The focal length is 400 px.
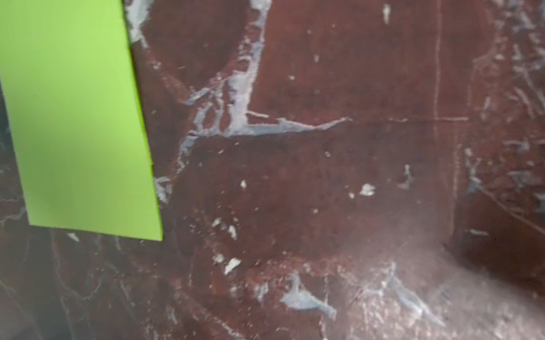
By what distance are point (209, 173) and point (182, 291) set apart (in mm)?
63

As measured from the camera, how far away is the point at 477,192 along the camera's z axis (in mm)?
101

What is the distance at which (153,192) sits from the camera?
212 mm

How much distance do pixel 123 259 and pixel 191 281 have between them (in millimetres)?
58

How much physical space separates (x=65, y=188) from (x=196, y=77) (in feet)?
0.461

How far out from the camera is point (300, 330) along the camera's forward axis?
0.525ft

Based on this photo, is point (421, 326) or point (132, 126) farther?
point (132, 126)

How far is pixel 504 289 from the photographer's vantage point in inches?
3.96

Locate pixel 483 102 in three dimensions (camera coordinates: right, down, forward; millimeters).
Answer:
(55, -16, 95)

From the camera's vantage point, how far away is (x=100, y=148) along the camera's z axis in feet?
0.778

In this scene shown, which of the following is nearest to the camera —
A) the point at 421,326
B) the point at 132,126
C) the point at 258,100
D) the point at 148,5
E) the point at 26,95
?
the point at 421,326

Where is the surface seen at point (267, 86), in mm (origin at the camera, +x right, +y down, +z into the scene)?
(-1, -29, 148)

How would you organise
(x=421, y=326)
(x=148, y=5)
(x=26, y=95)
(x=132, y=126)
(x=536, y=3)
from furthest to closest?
(x=26, y=95) → (x=132, y=126) → (x=148, y=5) → (x=421, y=326) → (x=536, y=3)

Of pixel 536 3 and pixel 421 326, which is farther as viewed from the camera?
pixel 421 326

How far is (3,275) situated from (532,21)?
41.6cm

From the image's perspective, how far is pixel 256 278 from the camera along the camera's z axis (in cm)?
17.2

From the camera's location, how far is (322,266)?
0.479ft

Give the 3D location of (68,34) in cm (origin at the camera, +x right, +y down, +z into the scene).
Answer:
(-10.2, -6.7, 23.5)

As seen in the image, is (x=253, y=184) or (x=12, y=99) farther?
(x=12, y=99)

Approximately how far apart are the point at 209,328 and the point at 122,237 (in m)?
0.073

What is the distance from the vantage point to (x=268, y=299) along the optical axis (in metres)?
0.169

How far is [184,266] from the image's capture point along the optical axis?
20.6cm
